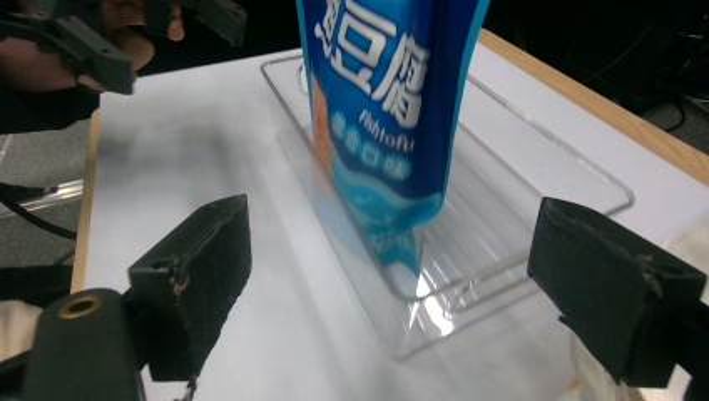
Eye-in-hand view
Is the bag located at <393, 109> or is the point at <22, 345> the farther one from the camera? the point at <22, 345>
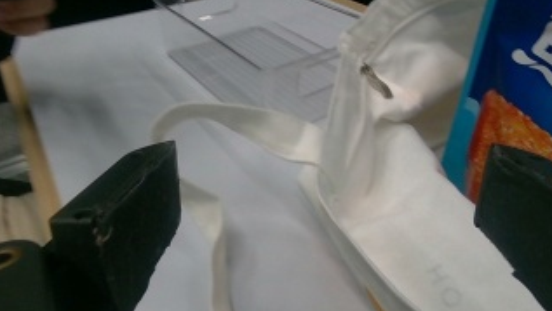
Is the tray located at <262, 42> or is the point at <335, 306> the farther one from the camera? the tray located at <262, 42>
